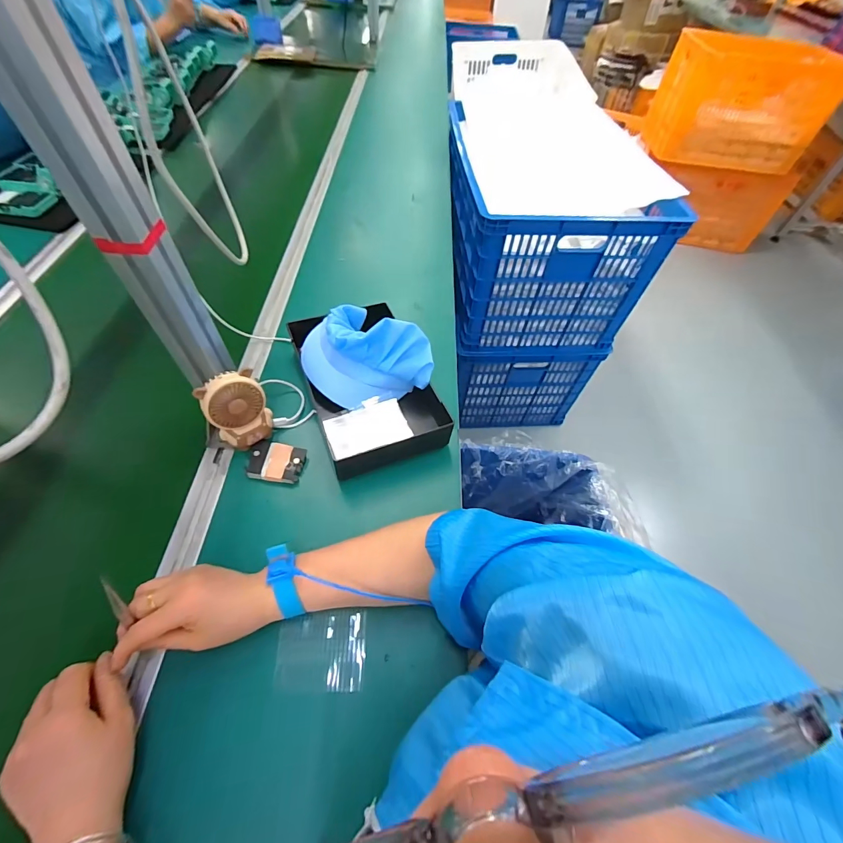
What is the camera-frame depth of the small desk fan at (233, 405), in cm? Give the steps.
Edge pixels: (218, 374), (257, 443)
Real size across the view ~ 9.8 cm
Apparent size = sqrt((257 - 218)**2 + (443 - 374)**2) = 79 px
Focal length ~ 390 px
Distance = focal length * real size / apparent size = 390 * 9.8 / 79 = 48.4 cm
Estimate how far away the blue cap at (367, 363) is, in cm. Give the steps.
Edge pixels: (299, 356), (433, 357)
Real size across the view ~ 19.4 cm
Apparent size = sqrt((433 - 299)**2 + (357 - 356)**2) = 134 px
Distance = focal length * real size / apparent size = 390 * 19.4 / 134 = 56.5 cm
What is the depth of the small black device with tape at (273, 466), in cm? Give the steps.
Edge pixels: (249, 456), (304, 468)
Real size across the view ~ 7.3 cm
Apparent size = sqrt((304 - 249)**2 + (468 - 456)**2) = 56 px
Distance = focal length * real size / apparent size = 390 * 7.3 / 56 = 50.8 cm
